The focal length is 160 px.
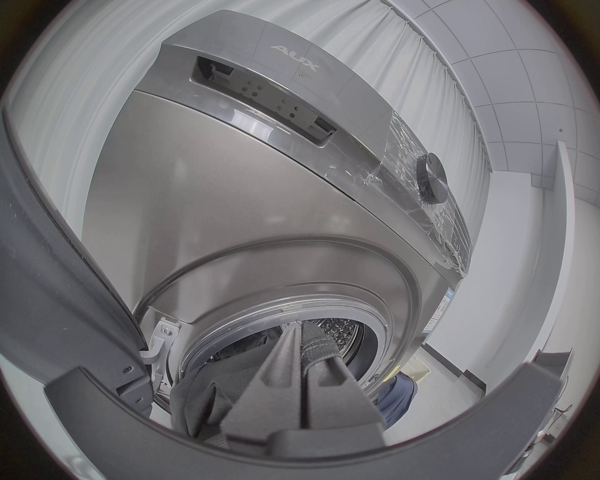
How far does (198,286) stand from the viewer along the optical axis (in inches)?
4.85

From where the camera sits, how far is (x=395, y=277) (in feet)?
0.63

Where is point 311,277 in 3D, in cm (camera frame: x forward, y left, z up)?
(15.5, -1.1, -3.7)

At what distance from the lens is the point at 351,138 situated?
0.11m

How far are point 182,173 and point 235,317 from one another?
0.13m

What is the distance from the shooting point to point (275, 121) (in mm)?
100

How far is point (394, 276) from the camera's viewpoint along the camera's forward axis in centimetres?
19.0

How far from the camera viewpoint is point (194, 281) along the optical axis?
12.1 centimetres

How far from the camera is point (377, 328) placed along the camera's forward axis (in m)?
0.20

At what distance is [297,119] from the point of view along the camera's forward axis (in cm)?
10.3

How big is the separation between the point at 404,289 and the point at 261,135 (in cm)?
25.1

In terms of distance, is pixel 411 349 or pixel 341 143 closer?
pixel 341 143

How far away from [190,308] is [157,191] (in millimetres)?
104

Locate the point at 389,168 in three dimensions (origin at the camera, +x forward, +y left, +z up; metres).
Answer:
(0.126, -0.079, 0.063)

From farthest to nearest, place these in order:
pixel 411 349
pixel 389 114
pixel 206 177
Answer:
pixel 411 349
pixel 389 114
pixel 206 177

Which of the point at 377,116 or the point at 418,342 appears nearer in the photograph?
the point at 377,116

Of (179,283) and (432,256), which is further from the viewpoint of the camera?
(432,256)

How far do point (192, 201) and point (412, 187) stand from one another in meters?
0.20

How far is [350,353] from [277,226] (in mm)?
339

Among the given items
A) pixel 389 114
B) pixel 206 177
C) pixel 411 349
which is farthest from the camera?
pixel 411 349

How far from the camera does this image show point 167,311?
0.12 meters

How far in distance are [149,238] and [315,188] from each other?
0.437 feet

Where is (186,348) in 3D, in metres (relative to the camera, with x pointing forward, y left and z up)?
(0.129, 0.119, -0.115)
